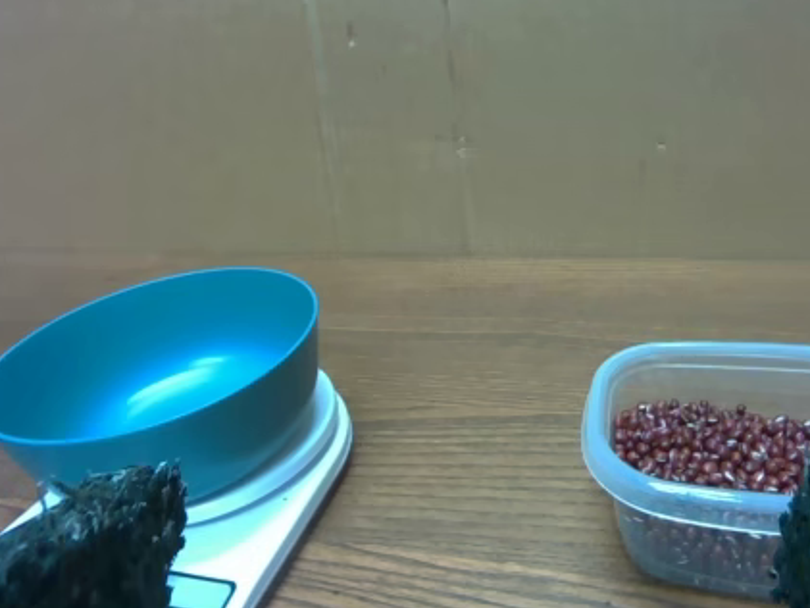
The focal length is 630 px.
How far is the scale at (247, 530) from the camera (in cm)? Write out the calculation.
Real span ≈ 4.5 cm
Edge pixels: (229, 486), (303, 535)
Span in the image = √((303 - 229)² + (535 - 486)²) = 89 px
Depth = focal length · real span / span in the image = 630 · 4.5 / 89 = 31.9 cm
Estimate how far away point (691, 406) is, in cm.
33.2
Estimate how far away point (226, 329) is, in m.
0.410
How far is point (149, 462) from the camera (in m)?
0.273
